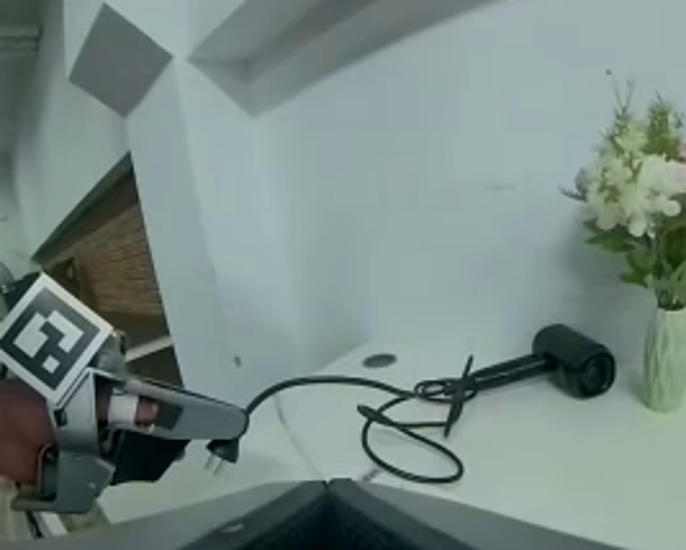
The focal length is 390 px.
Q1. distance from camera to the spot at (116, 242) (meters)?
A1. About 2.09 m

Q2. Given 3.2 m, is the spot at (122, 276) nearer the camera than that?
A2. Yes

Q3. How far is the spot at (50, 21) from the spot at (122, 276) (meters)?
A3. About 1.85 m

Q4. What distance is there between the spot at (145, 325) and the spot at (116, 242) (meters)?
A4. About 0.64 m

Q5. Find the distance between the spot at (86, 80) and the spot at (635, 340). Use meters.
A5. About 1.48 m

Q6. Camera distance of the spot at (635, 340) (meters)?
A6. About 0.49 m

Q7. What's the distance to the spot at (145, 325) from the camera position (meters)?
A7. About 1.79 m

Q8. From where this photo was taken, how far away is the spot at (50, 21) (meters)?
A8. About 2.00 m

